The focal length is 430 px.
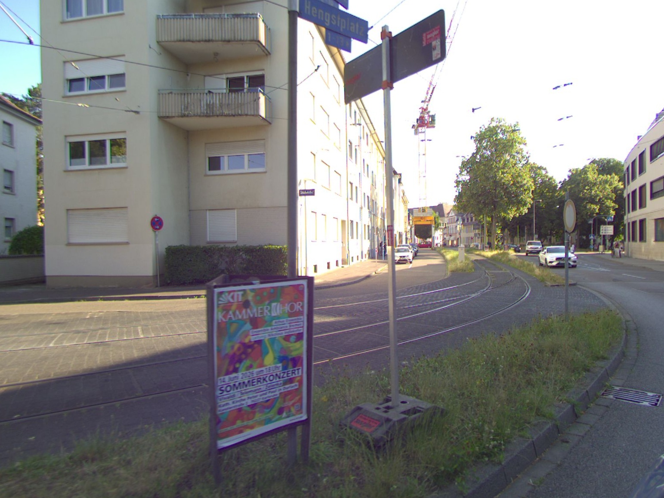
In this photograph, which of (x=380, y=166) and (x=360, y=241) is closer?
(x=360, y=241)

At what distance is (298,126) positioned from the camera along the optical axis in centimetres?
264

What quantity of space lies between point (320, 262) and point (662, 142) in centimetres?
3074

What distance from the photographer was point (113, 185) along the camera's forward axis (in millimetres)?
17493

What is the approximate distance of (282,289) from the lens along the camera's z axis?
1683 cm

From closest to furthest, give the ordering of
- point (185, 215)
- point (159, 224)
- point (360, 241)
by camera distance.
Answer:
point (159, 224)
point (185, 215)
point (360, 241)

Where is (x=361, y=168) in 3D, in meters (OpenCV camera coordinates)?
(2.71, -7.08, 39.22)

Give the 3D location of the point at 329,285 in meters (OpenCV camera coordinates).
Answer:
(-0.09, 1.49, 18.35)

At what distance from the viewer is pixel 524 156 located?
2316 inches

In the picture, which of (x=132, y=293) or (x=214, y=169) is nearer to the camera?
(x=132, y=293)

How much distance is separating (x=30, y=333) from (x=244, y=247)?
9.91 m

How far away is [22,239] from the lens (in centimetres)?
2410

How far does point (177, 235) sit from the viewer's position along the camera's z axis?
1899cm

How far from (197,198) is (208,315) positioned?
413 inches

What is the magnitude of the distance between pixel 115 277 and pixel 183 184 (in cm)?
489

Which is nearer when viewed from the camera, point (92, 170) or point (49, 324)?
point (49, 324)

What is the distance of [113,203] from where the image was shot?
1754cm

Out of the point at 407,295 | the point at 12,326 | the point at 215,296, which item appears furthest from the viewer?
the point at 215,296

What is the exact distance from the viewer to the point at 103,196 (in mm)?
17631

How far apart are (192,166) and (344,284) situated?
880 cm

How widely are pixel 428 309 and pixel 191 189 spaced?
43.7 feet

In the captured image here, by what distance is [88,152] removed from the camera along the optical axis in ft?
58.7

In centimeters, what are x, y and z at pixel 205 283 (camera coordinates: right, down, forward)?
(-532, 137, 1790)
